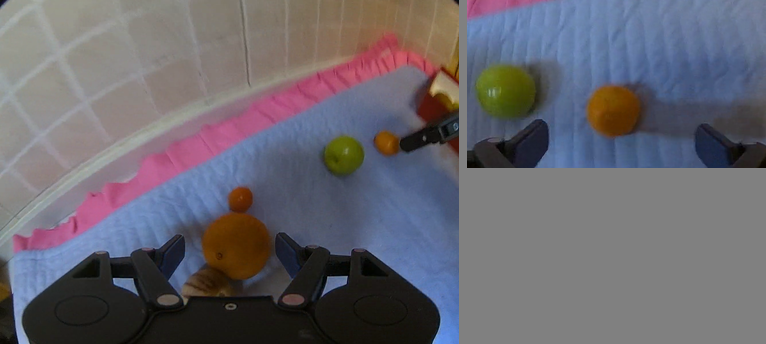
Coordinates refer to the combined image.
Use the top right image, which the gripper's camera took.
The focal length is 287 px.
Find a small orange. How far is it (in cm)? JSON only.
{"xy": [613, 110], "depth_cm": 19.1}
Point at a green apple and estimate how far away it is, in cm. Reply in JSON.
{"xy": [506, 91], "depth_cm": 20.2}
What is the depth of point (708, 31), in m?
0.228
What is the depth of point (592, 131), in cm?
21.0
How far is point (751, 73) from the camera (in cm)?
20.5
